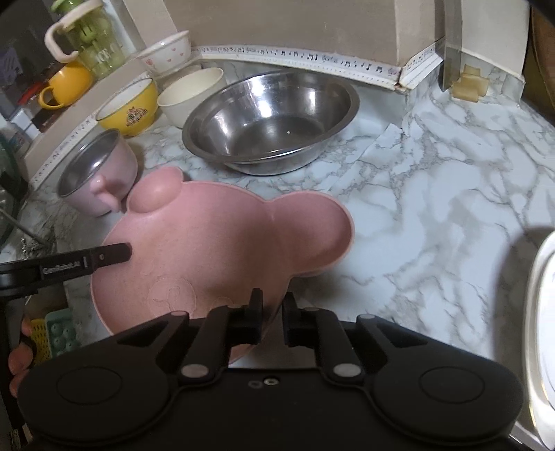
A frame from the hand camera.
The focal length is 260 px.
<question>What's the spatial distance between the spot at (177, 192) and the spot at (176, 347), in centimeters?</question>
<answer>18.5</answer>
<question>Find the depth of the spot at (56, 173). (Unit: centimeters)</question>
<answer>39.5</answer>
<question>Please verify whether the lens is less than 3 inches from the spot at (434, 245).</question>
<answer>No.</answer>
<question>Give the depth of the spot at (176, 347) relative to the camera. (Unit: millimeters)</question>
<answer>73</answer>
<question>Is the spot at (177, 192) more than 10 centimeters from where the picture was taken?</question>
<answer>Yes.</answer>
